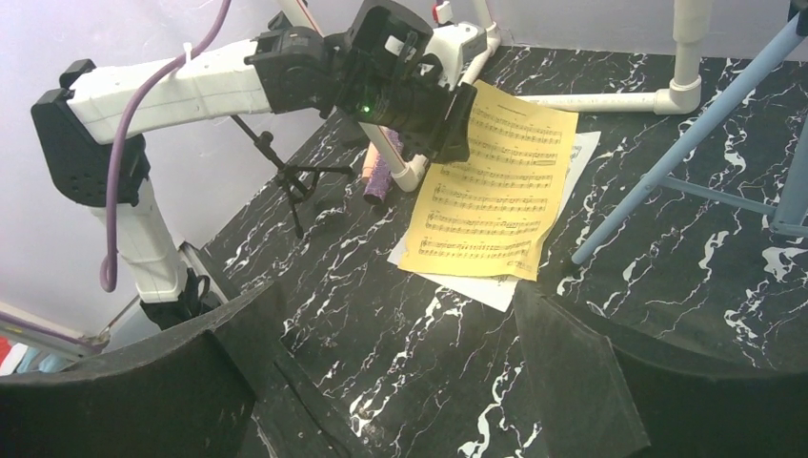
**Question:** left or right of the gripper, the leg @ (x=786, y=40)?
**Answer:** right

**Question:** What's the along-axis gap between the gripper tips and the leg @ (x=786, y=40)?
**Answer:** 16.9 centimeters

